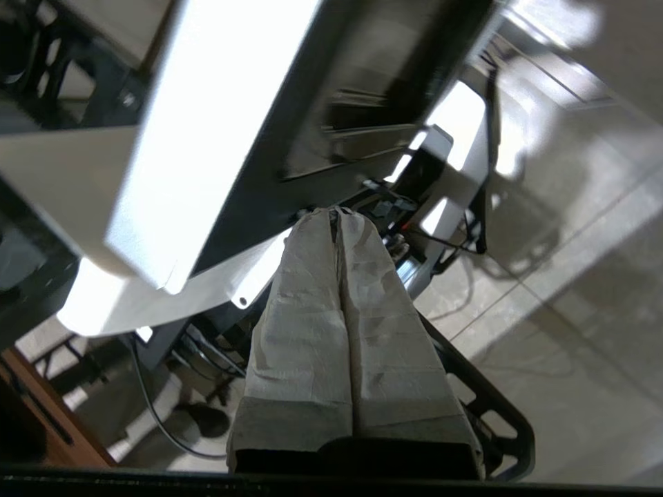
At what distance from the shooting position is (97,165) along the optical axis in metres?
0.32

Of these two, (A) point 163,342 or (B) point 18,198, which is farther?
(A) point 163,342

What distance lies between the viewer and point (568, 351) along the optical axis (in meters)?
1.10

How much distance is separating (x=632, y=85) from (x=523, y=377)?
1001 millimetres

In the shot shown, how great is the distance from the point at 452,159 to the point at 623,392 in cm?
69.4

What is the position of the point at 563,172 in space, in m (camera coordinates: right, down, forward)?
(0.499, -0.164, 1.008)

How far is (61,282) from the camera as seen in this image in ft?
0.82

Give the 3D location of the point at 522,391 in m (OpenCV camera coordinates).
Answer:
(0.483, 0.364, 1.177)

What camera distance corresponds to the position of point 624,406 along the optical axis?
1.09 meters

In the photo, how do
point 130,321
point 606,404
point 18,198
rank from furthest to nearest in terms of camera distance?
point 606,404 > point 130,321 > point 18,198

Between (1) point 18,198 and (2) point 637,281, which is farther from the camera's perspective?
(2) point 637,281

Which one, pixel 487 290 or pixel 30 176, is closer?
pixel 30 176

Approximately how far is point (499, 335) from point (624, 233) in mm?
359

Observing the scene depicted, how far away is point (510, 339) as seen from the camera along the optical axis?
1154mm

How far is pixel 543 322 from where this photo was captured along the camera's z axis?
1.11 meters

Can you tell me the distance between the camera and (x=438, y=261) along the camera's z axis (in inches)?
38.70

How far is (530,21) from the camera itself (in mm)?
319

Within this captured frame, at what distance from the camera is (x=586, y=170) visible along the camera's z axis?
99.0cm

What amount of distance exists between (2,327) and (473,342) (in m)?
1.13

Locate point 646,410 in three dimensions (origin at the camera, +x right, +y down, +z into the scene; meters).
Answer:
(0.716, 0.370, 1.076)

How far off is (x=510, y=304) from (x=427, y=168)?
1.433ft

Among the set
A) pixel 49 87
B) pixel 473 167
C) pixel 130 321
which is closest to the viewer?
pixel 130 321

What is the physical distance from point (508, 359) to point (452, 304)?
19.3 centimetres
